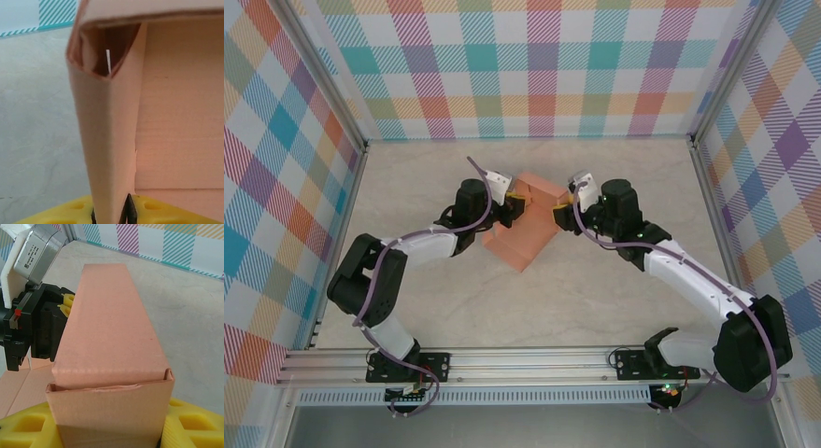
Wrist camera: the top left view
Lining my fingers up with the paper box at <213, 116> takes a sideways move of 0.052 metres to the right.
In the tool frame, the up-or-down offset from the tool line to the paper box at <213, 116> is 0.024 metres up.
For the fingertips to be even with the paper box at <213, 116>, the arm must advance 0.038 metres.
